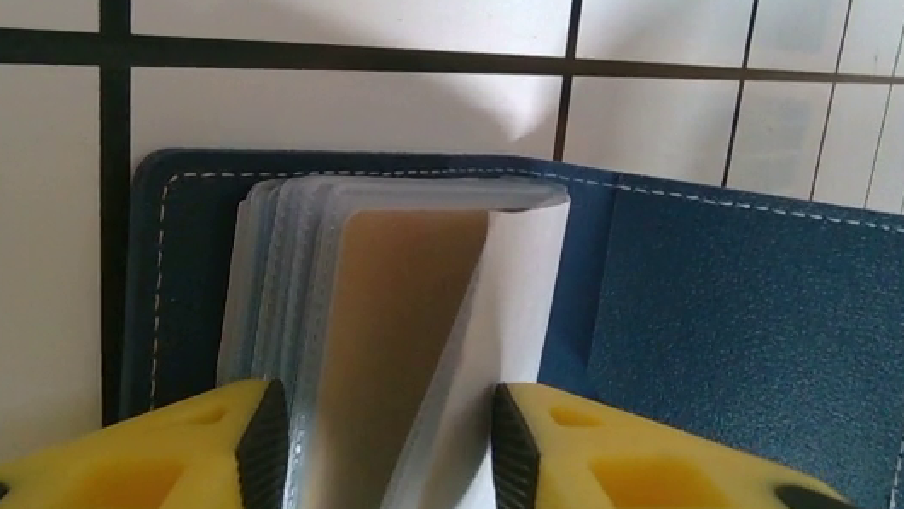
gripper tip distance to the tan credit card at x=393, y=333 (centimetres) = 1.4
